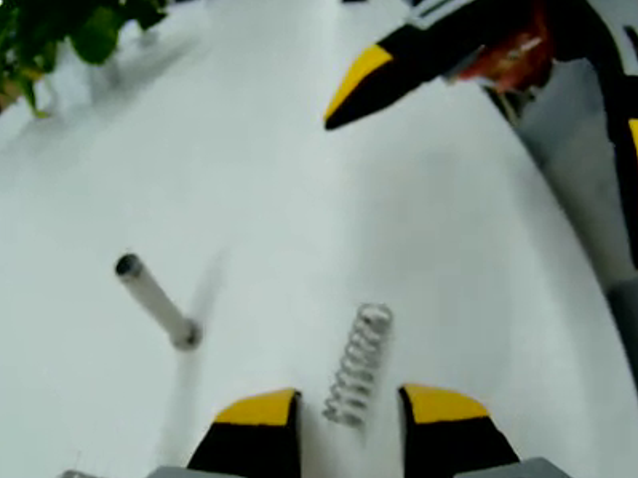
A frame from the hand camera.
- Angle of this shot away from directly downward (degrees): 42°
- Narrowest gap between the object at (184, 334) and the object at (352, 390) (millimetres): 68 millimetres
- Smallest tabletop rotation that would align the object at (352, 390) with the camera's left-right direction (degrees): 70°
